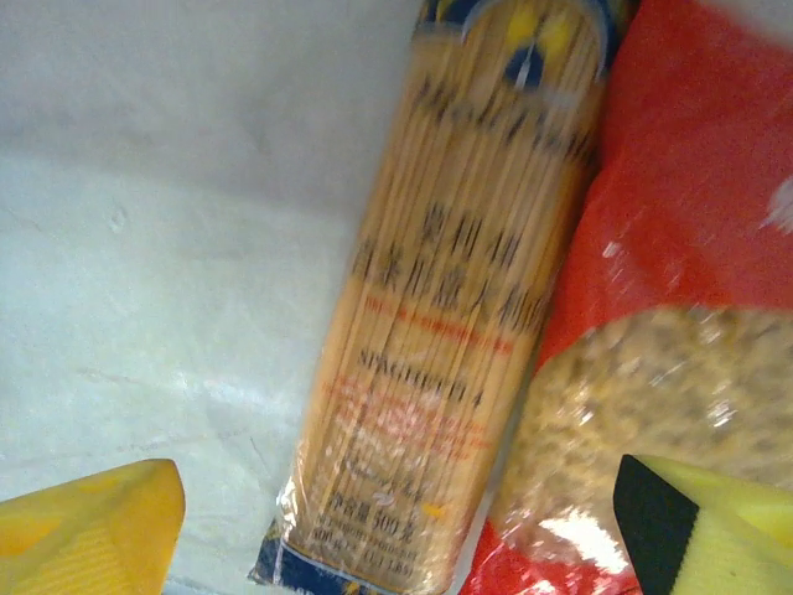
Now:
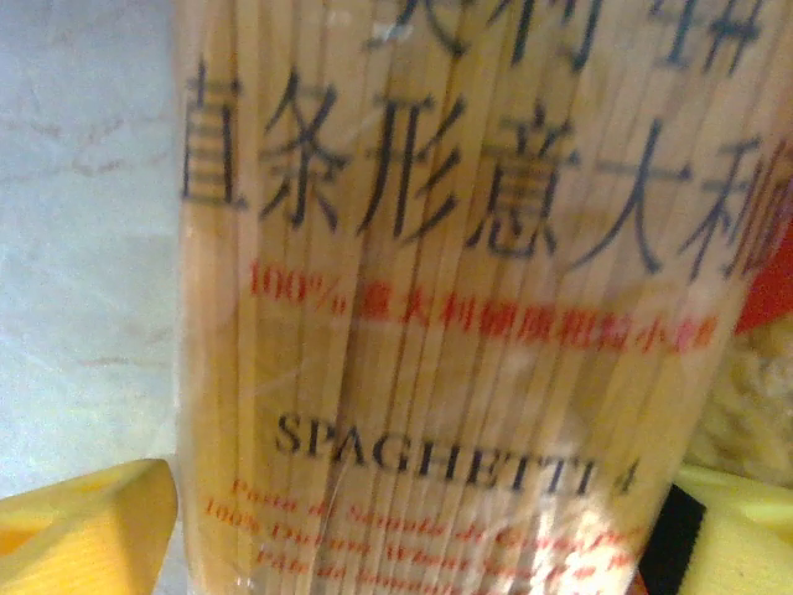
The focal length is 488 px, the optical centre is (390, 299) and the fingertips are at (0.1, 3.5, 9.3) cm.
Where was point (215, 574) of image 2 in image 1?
[314, 414]
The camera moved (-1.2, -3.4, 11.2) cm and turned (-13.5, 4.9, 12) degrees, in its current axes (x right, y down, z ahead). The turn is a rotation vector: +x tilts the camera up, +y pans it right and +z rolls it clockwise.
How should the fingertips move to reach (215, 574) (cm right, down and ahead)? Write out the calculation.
Match in image 1: (314, 414)
Lens distortion: small
Without the rotation = (314, 414) rotated by (13.5, -4.9, -12) degrees = (287, 316)
Disparity in y = 316 − 574 = -258 px
Pixels from centre = 316 − 299 = 17 px
Depth = (focal length × move down − pixels from centre × move ahead) / disparity = (488 × (-3.4) − 17 × 11.2) / (-258) = (-1659.2 − 190.4) / (-258) = -1849.6 / (-258) = 7.2 cm
Right of the camera = (x − centre x) × depth / focal length = (215 − 390) × 7.2 / 488 = -2.6 cm
Down from the camera = (y − centre y) × depth / focal length = (574 − 299) × 7.2 / 488 = 4.1 cm
From the fingertips = (right, down, depth) − fingertips = (-2.6, 4.1, 7.2) − (0.1, 3.5, 9.3) = (-2.7, 0.6, -2.1) cm
Would closing now pinch that exact spot? maybe
